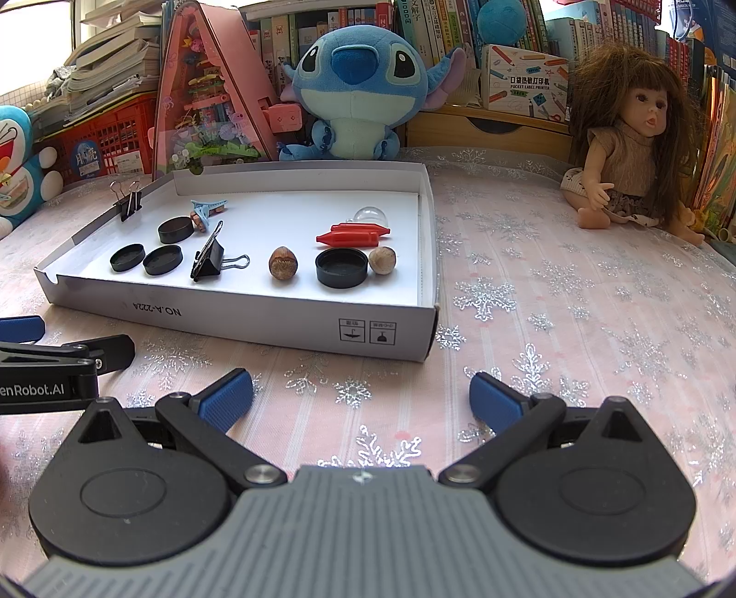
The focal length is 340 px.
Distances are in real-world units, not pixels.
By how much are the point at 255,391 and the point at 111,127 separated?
556 mm

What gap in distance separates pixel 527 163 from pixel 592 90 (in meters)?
0.142

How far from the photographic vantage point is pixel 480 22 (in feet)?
1.109

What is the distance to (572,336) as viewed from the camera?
177 mm

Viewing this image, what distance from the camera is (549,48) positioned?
360mm

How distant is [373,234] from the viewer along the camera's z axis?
0.252m

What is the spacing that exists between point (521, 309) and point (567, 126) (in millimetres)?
346

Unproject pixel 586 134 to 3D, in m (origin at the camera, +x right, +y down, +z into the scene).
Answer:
(0.277, -0.197, 0.327)

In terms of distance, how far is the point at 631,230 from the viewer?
0.297 meters

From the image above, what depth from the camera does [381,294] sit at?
8.20 inches

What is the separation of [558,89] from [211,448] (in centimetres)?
51.9

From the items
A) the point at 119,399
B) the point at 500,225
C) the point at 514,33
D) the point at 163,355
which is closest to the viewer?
the point at 119,399

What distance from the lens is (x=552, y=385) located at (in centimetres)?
15.1

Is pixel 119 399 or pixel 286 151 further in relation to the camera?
pixel 286 151

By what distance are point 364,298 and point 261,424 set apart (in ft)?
0.323

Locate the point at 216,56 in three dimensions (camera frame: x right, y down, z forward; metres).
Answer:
(-0.158, -0.255, 0.281)

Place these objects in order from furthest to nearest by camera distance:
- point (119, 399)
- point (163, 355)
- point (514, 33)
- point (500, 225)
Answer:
point (514, 33), point (500, 225), point (163, 355), point (119, 399)

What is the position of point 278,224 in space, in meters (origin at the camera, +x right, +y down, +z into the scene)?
(-0.074, -0.059, 0.286)

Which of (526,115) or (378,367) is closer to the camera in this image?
(378,367)

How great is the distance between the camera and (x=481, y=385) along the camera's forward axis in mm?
129

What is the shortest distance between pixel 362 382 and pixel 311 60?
1.062ft

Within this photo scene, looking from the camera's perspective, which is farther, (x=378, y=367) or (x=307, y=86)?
(x=307, y=86)

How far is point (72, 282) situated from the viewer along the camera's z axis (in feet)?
0.560
